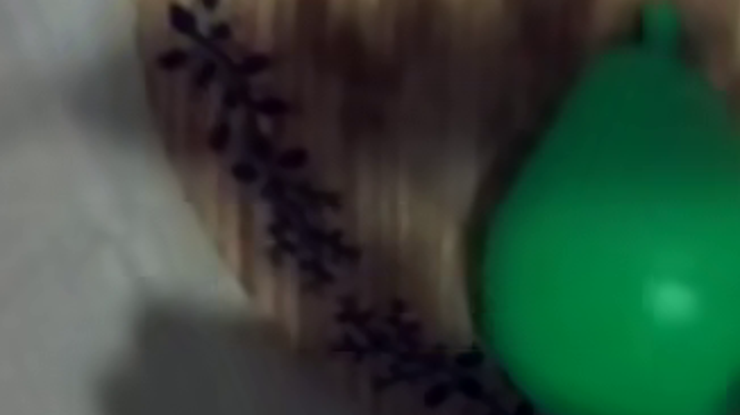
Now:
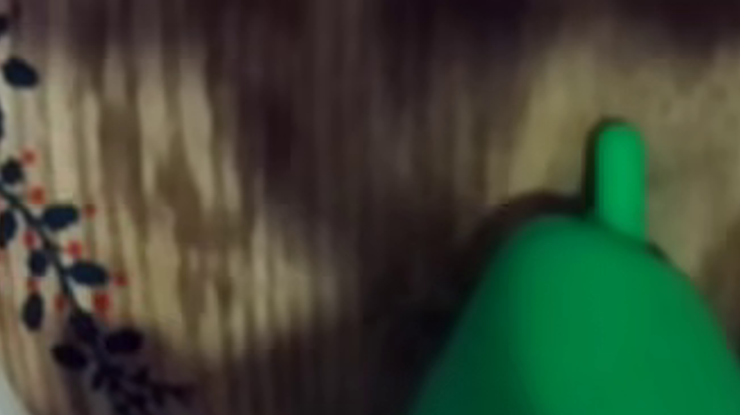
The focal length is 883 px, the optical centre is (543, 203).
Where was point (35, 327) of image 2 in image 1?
[219, 149]
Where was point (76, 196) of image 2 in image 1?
[270, 49]
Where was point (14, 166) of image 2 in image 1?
[223, 27]
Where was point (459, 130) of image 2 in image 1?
[552, 8]
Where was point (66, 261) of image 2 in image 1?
[255, 98]
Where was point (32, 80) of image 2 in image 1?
out of view
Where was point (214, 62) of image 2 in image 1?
out of view
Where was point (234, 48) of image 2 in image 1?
out of view
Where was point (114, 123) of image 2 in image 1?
out of view
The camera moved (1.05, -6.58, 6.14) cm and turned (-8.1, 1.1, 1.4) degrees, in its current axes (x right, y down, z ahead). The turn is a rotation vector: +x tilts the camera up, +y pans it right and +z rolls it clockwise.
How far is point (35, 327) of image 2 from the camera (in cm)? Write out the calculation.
In image 1: (219, 149)
Lens distortion: too large to triangulate
Estimated depth ≈ 15.0 cm
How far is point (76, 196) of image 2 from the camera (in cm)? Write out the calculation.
In image 1: (270, 49)
Lens distortion: too large to triangulate
Estimated depth ≈ 14.5 cm
